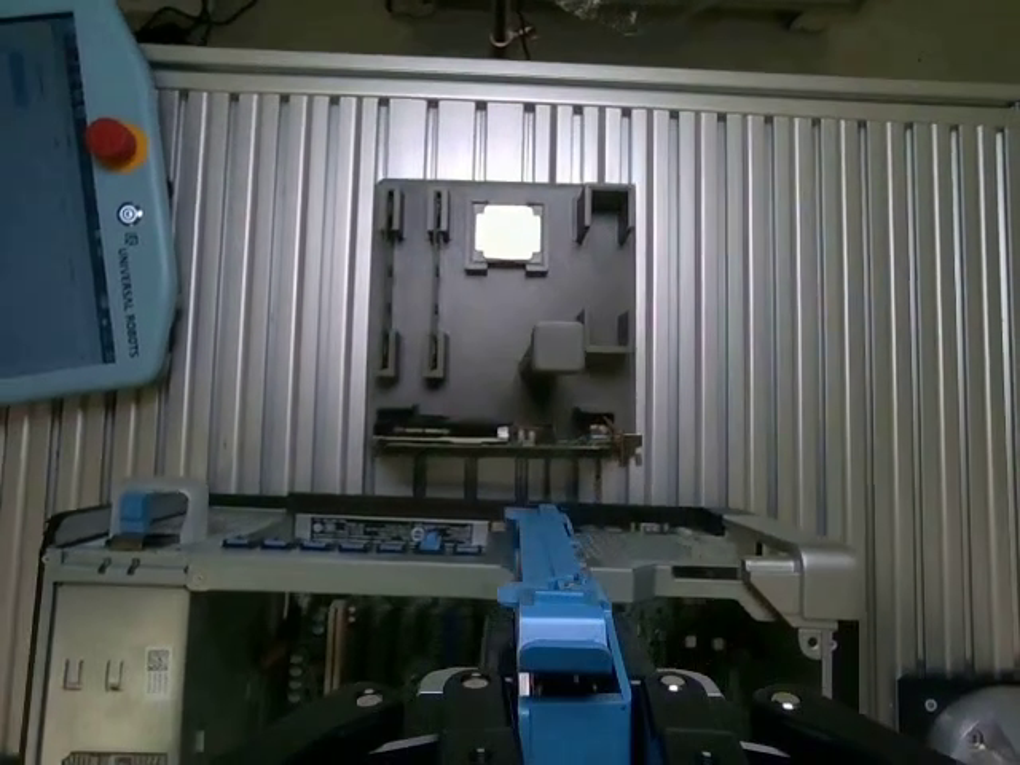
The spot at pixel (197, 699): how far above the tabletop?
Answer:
It's 5.6 inches up.
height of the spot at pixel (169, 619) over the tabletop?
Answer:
It's 6.3 inches up.
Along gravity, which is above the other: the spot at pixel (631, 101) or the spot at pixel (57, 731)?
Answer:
The spot at pixel (57, 731) is higher.
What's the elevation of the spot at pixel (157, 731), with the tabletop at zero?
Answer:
It's 6.2 inches up.
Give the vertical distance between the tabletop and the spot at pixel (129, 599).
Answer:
It's 6.3 inches up.
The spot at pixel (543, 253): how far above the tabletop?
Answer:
It's 0.6 inches up.
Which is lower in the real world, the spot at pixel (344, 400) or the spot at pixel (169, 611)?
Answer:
It's the spot at pixel (344, 400).
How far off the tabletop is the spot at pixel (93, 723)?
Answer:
Its height is 6.2 inches.
